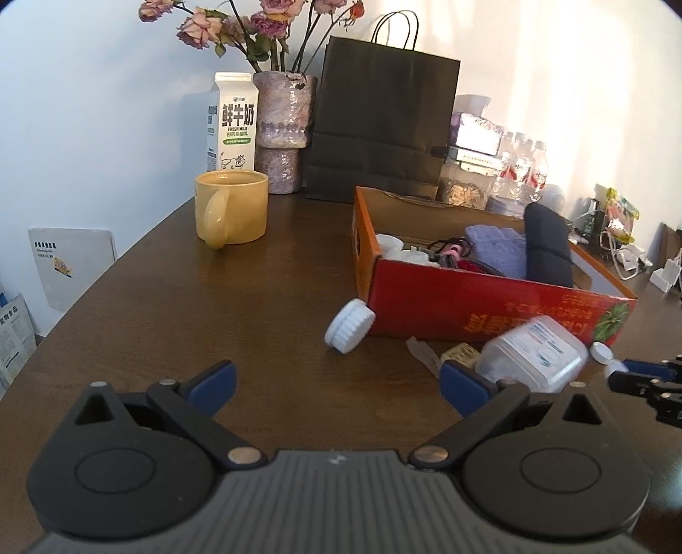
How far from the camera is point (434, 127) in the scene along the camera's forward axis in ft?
1.75

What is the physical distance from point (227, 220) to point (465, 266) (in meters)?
0.27

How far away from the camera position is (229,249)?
0.37 metres

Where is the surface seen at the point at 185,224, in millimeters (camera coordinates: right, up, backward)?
(-225, 89, -422)

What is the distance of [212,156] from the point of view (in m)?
0.50

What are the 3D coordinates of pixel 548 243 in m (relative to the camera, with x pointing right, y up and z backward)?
(0.237, 0.047, -0.302)

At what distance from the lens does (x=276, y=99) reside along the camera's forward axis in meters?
0.49

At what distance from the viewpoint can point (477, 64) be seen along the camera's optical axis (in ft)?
1.82

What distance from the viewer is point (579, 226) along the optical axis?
735mm

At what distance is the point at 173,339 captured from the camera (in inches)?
8.86

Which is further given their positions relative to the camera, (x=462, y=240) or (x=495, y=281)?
(x=462, y=240)

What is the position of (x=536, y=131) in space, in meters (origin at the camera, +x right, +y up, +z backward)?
(0.504, 0.391, -0.630)

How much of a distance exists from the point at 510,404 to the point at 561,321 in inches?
9.63

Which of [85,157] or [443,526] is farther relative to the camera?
[85,157]

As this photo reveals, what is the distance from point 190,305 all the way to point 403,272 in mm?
186

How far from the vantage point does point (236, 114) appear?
0.47m

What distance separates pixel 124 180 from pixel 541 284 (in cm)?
89.0

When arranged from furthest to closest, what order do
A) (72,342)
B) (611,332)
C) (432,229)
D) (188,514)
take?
(432,229)
(611,332)
(72,342)
(188,514)

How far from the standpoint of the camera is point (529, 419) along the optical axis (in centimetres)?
7.9

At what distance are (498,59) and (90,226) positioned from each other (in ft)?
3.85

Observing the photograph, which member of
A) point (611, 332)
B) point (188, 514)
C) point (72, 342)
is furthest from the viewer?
point (611, 332)

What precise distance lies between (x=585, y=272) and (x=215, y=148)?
2.020ft

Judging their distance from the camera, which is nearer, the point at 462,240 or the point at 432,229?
the point at 462,240
